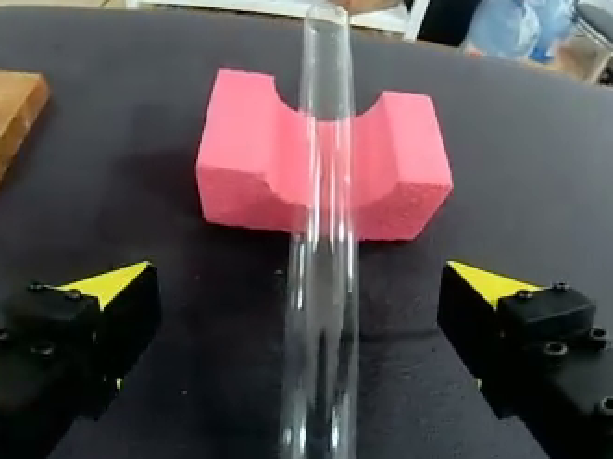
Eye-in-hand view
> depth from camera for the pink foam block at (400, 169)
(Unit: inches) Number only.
4.6
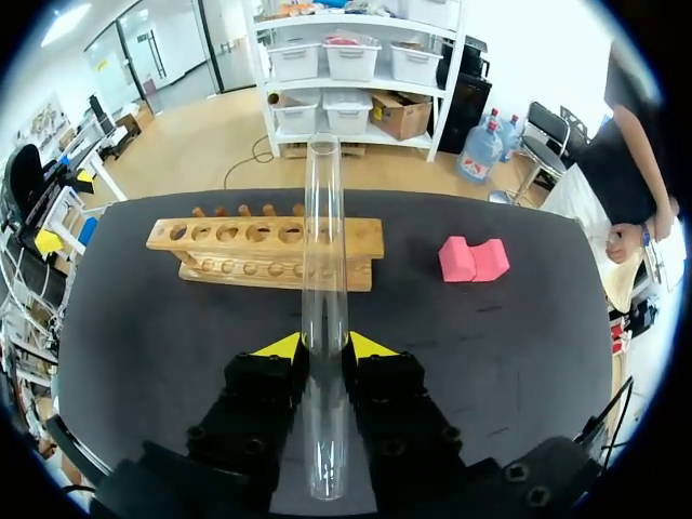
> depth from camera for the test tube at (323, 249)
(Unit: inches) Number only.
4.0
